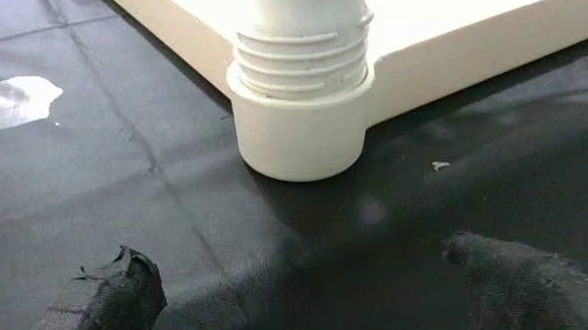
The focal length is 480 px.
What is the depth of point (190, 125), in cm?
22.9
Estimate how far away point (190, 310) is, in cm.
15.0
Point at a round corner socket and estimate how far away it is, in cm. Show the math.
Position in the image: (291, 140)
Edge pixels: (235, 121), (365, 124)
Size in pixels = sqrt((365 - 235)**2 + (124 - 121)**2) = 130 px
Actual size ~ 4.9 cm
Depth = focal length * actual size / size in pixels = 480 * 4.9 / 130 = 18.1 cm
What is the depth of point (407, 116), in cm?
22.0
